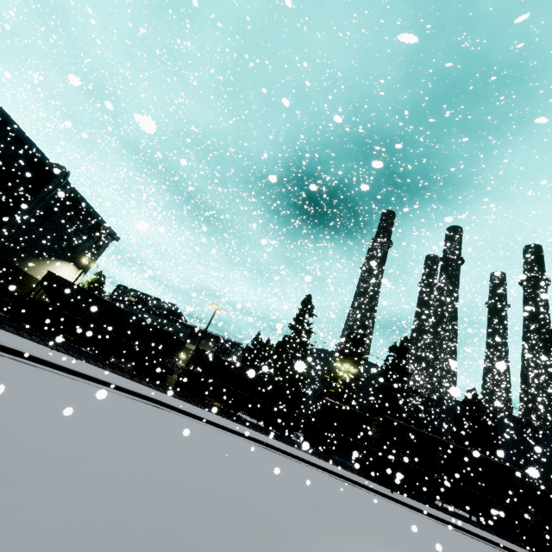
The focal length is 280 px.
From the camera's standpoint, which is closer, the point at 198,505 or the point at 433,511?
the point at 198,505

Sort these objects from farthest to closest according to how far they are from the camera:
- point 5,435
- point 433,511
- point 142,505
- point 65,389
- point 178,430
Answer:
point 433,511 > point 178,430 > point 65,389 > point 5,435 > point 142,505

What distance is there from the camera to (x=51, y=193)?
30.2 m

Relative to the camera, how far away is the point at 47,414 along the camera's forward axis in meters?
4.86

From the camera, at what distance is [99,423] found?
572 cm

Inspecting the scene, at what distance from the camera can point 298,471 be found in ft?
38.5

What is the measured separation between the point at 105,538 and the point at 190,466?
3611mm

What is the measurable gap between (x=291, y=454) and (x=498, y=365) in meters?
15.4

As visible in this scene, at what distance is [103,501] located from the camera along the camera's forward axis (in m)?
2.90

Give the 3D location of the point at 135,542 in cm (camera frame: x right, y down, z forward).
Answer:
(-126, 239, 247)

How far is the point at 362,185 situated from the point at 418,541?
10589 mm

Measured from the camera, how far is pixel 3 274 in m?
29.9

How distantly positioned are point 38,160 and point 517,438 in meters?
66.7

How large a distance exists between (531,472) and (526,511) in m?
28.6

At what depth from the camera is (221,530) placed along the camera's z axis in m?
3.38

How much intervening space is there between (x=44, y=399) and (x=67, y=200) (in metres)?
37.0

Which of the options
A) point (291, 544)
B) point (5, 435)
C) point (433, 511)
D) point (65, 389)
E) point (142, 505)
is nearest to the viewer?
point (142, 505)

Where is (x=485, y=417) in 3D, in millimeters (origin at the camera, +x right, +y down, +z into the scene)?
(23469, 15920, 30969)

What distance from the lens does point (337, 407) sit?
27375 millimetres

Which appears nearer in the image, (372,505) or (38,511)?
(38,511)

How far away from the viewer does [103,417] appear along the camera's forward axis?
6402 millimetres

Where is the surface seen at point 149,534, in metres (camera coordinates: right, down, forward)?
(-1.23, 2.51, 2.68)
